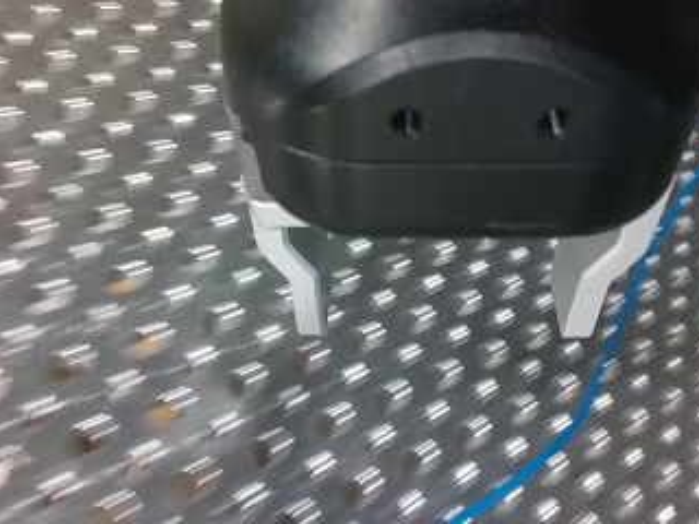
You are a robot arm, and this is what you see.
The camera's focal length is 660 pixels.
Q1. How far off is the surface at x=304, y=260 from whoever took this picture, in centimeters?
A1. The depth is 16cm.

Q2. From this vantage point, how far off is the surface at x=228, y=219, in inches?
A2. The depth is 8in.

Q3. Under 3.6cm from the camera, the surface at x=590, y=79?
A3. no

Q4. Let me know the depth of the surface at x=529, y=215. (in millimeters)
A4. 88mm from the camera.

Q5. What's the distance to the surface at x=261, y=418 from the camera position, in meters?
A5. I'd say 0.18m.

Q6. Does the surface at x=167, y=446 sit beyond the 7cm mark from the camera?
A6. yes

